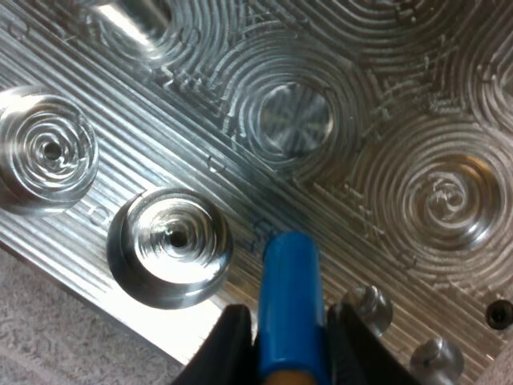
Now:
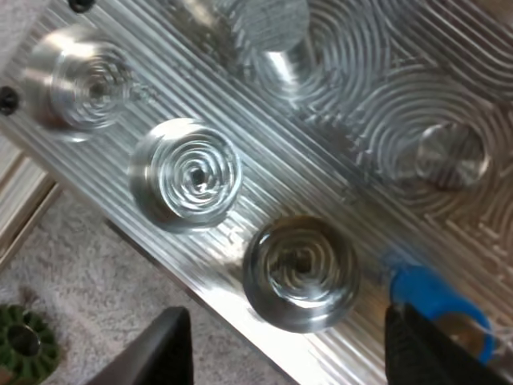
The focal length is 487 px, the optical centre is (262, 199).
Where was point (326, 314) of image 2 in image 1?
[204, 287]
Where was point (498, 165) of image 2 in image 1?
[359, 125]
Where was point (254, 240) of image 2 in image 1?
[119, 216]
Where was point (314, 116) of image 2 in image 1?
[171, 80]
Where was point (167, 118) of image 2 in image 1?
[4, 87]
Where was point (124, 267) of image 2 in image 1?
out of view
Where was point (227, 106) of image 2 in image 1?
[71, 71]
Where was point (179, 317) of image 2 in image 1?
on the gripper
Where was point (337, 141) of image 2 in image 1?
[198, 106]
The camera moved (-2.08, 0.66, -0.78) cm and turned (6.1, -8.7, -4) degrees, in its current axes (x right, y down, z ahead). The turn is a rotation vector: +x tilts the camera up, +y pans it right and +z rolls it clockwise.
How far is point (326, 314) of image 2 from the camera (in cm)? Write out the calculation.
In image 1: (204, 287)
Lens distortion: small
Without the rotation = (204, 287) rotated by (-6.1, 8.7, 4) degrees = (270, 339)
Disparity in x = 270 - 326 = -56 px
Pixels from centre = 270 - 262 = 8 px
Depth = (focal length · move right - pixels from centre · move ahead) / disparity = (487 · (-2.08) - 8 · (-0.78)) / (-56) = (-1012.96 - (-6.24)) / (-56) = -1006.72 / (-56) = 18.0 cm
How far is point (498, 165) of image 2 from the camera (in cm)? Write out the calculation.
In image 1: (359, 125)
Lens distortion: small
Without the rotation = (359, 125) rotated by (-6.1, 8.7, 4) degrees = (441, 185)
Disparity in x = 441 - 498 = -57 px
Pixels from centre = 441 - 262 = 179 px
Depth = (focal length · move right - pixels from centre · move ahead) / disparity = (487 · (-2.08) - 179 · (-0.78)) / (-57) = (-1012.96 - (-139.62)) / (-57) = -873.34 / (-57) = 15.3 cm
